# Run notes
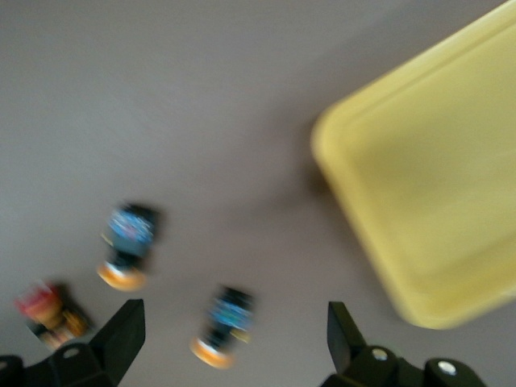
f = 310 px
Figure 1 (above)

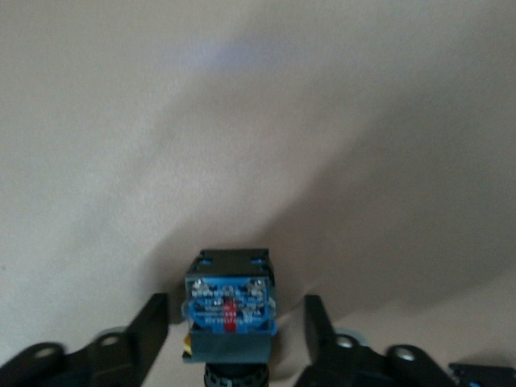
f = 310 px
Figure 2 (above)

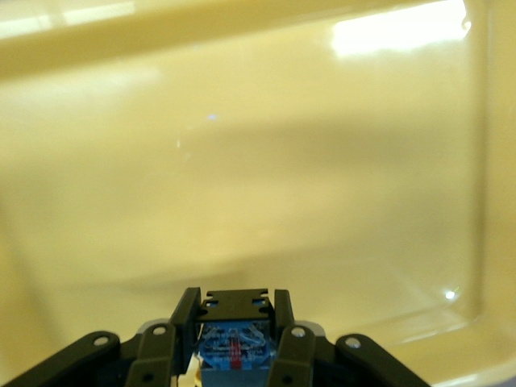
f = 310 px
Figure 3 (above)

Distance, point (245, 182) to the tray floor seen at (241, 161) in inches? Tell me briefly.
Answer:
Approximately 0.5 inches.
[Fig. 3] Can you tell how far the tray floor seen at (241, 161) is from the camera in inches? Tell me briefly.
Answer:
About 7.0 inches from the camera.
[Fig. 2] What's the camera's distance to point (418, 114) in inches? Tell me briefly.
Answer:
Depth: 5.1 inches.
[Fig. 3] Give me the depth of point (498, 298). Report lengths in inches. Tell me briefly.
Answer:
Looks like 8.6 inches.
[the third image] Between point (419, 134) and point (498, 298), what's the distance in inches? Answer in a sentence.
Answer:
It comes to 5.4 inches.
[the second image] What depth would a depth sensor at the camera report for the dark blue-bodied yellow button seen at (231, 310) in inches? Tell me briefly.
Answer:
Approximately 4.8 inches.
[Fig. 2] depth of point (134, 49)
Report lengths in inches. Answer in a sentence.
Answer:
I'd say 5.1 inches.
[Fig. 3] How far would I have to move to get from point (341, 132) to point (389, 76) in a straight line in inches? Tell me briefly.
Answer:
Estimated: 1.6 inches.
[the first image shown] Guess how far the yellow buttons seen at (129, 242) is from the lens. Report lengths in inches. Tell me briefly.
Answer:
12.4 inches, roughly.
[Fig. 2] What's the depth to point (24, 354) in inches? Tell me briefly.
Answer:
Depth: 4.0 inches.
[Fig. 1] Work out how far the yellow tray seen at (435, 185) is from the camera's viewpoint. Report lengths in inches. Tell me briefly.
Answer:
Around 12.2 inches.
